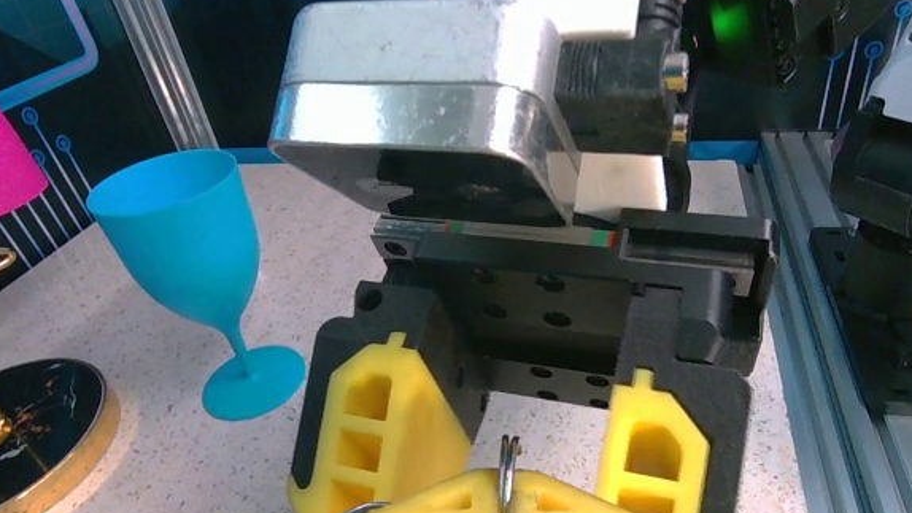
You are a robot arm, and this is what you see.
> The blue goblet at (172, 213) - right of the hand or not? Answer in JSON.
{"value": false}
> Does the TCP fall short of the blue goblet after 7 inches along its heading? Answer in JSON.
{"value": true}
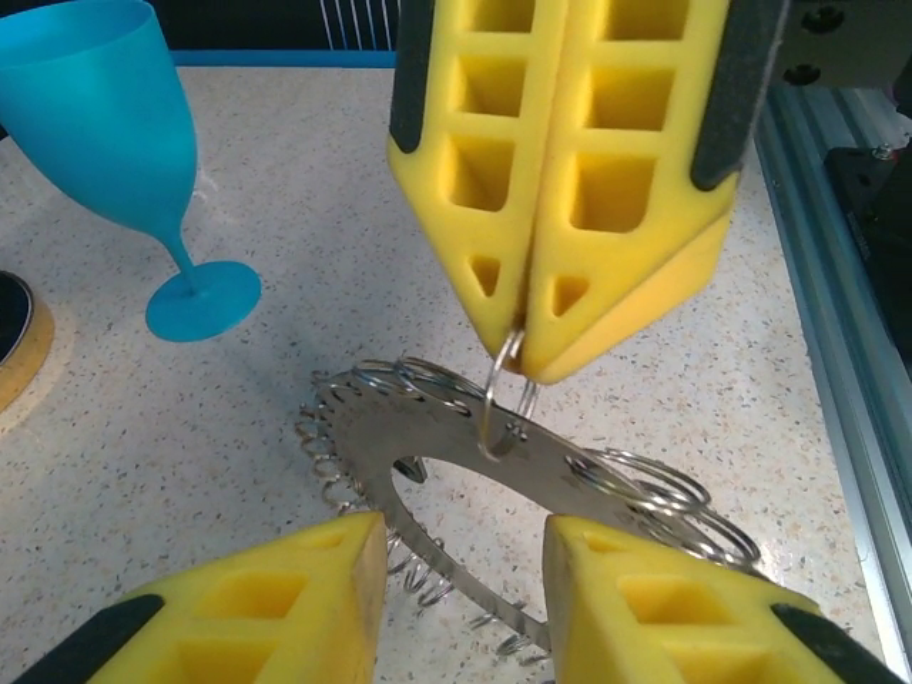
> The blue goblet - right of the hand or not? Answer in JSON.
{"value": false}
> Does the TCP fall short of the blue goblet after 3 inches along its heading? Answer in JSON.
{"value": true}
